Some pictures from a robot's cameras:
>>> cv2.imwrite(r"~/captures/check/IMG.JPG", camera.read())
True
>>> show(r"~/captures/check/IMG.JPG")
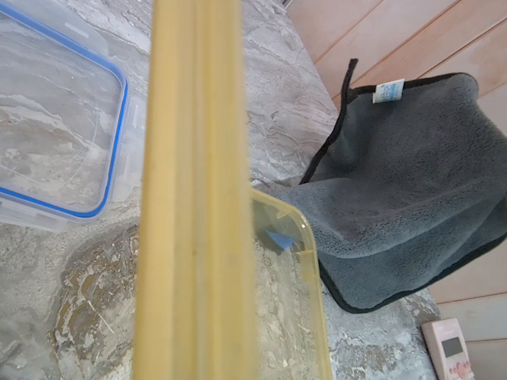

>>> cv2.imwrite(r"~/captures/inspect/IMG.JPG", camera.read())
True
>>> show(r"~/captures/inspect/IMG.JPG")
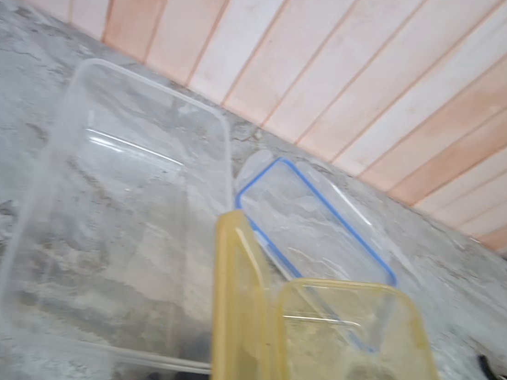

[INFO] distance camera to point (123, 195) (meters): 0.295
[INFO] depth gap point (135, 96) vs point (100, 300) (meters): 0.156
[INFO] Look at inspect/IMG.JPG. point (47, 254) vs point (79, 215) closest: point (47, 254)
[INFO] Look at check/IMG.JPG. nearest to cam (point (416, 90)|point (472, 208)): point (472, 208)
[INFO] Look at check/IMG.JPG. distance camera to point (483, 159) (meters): 0.312
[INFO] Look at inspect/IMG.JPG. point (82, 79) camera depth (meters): 0.345
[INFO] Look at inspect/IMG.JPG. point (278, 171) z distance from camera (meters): 0.470
